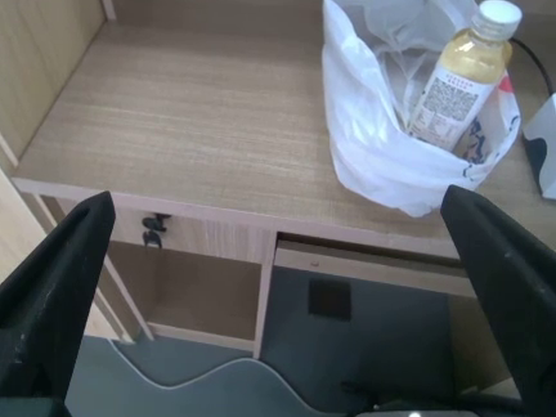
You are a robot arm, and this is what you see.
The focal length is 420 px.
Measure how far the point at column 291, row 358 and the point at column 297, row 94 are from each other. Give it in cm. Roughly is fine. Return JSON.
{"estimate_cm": 71}
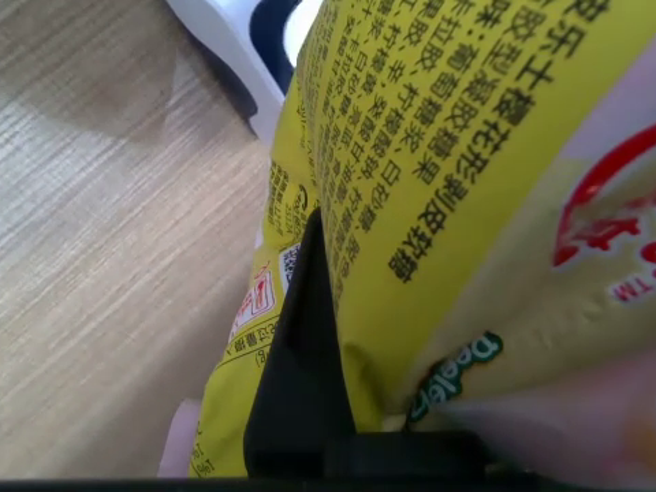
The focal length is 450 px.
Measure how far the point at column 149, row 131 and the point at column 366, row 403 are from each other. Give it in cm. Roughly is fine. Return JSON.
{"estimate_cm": 20}
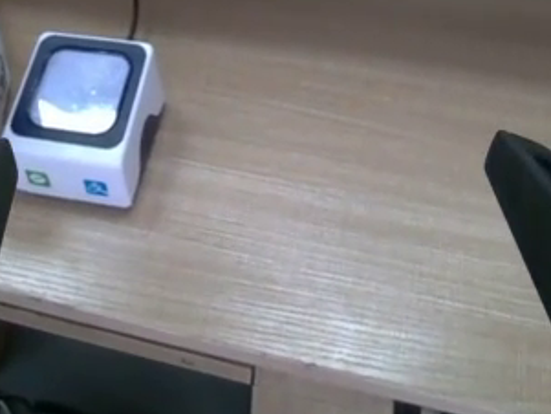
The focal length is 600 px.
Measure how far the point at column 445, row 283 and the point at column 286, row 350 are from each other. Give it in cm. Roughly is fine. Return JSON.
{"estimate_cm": 13}
